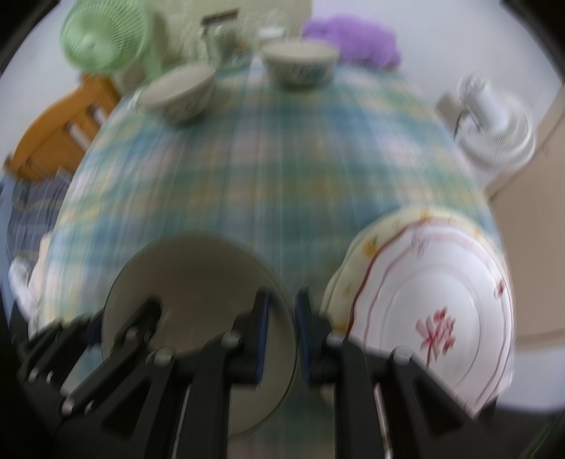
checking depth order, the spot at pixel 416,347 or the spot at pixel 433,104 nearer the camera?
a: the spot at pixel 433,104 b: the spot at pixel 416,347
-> b
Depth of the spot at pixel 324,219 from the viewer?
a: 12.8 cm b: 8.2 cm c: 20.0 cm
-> c
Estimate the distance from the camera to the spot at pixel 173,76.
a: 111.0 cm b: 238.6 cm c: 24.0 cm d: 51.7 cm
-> c
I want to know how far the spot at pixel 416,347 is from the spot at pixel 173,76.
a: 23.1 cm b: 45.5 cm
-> b
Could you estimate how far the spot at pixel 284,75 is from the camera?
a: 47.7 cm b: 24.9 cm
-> b
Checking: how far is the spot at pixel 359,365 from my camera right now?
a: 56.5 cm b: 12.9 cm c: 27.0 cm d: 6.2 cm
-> d
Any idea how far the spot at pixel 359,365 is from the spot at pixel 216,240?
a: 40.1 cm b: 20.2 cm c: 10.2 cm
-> c
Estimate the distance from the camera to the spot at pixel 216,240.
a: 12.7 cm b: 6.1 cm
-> a
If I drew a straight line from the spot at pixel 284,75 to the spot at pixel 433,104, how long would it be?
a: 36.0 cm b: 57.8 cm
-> b
